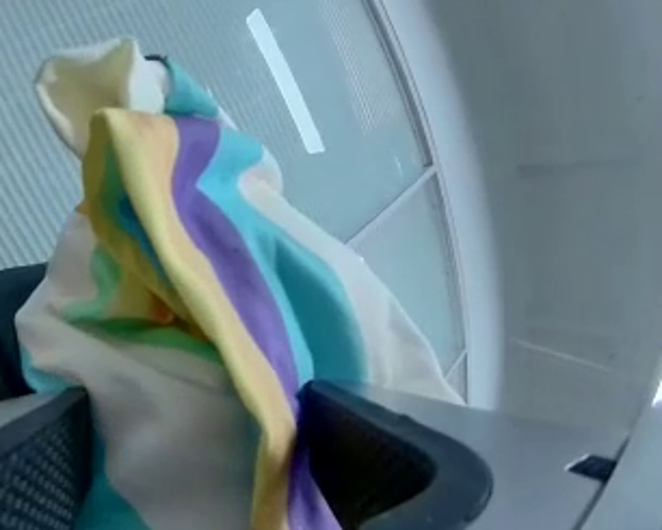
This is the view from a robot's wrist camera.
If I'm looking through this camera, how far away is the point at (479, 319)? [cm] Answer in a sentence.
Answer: The distance between the lens and the point at (479, 319) is 213 cm.
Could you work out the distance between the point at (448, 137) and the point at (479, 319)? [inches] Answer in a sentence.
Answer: A string stretched from the point at (448, 137) to the point at (479, 319) would measure 44 in.
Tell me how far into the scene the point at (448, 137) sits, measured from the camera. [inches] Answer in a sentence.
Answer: Measured from the camera, the point at (448, 137) is 61 in away.
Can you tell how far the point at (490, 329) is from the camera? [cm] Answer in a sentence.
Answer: Relative to the camera, the point at (490, 329) sits at a depth of 231 cm.
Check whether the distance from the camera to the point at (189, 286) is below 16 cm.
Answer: yes
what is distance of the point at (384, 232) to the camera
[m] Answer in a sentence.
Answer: The distance between the lens and the point at (384, 232) is 1.28 m.
